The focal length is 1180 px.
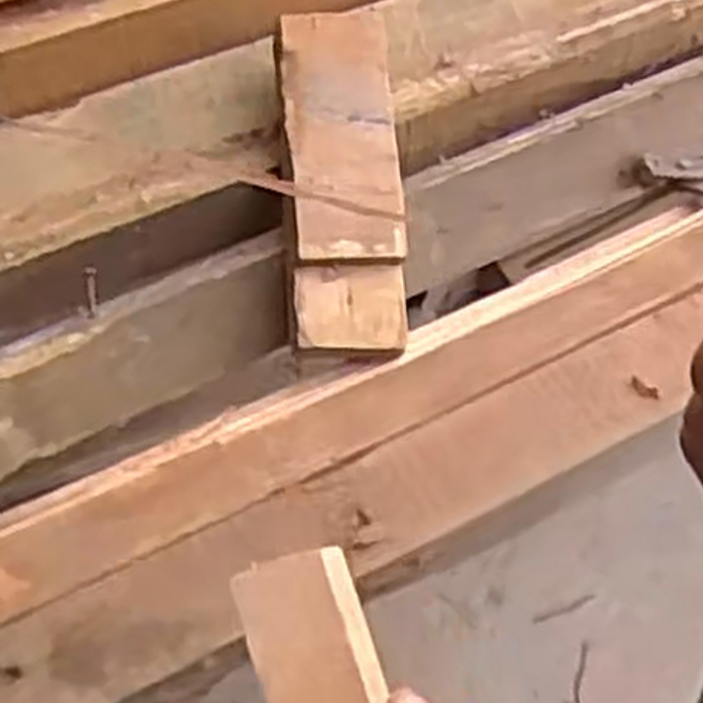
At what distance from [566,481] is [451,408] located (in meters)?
0.07

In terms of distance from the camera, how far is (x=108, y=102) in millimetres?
657

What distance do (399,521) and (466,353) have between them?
0.11 meters

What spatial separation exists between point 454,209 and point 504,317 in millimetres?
77

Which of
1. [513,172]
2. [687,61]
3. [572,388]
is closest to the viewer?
[572,388]

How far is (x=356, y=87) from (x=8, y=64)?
0.638 feet

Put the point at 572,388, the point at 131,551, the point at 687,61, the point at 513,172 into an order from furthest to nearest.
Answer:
the point at 687,61, the point at 513,172, the point at 572,388, the point at 131,551

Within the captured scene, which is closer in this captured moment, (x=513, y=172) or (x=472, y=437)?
(x=472, y=437)

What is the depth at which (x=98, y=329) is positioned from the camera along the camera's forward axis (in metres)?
0.62

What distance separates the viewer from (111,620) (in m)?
0.55

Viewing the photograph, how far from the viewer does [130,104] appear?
2.177 feet

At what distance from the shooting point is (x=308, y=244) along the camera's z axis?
0.62 meters

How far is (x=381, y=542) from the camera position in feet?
1.90

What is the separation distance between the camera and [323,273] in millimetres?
624

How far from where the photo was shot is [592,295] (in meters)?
0.67

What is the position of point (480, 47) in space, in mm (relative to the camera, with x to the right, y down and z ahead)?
(82, -192, 732)

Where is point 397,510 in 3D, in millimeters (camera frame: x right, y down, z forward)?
(22, 75, 587)

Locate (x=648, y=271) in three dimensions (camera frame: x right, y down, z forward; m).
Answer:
(0.171, -0.047, 0.683)

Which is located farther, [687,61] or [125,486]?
[687,61]

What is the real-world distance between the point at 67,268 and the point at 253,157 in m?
0.12

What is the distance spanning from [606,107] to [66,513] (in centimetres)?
39.6

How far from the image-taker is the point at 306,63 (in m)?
0.64

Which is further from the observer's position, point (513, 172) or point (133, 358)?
point (513, 172)
